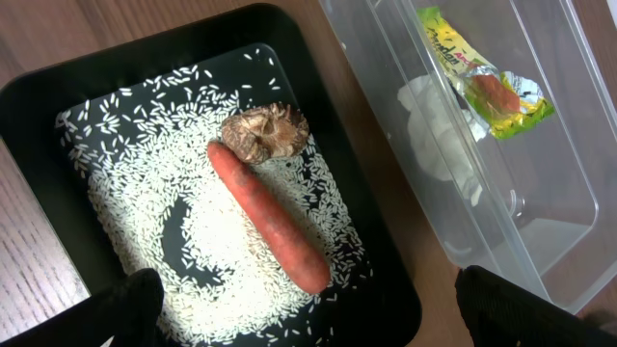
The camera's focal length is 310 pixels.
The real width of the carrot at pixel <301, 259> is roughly 2 cm.
